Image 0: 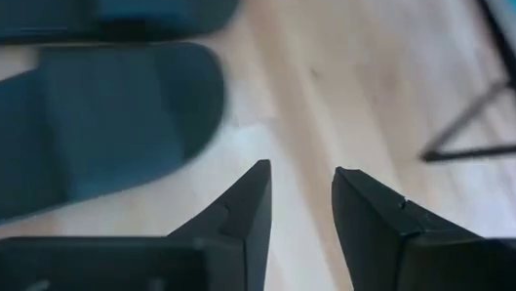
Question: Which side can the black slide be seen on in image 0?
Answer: Left

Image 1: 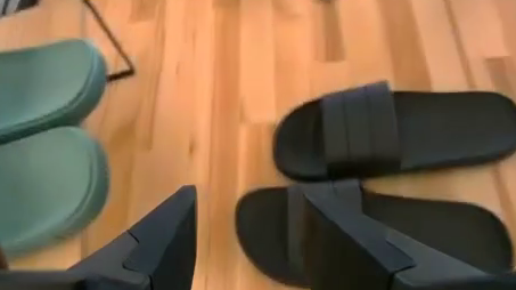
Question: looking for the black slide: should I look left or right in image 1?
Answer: Right

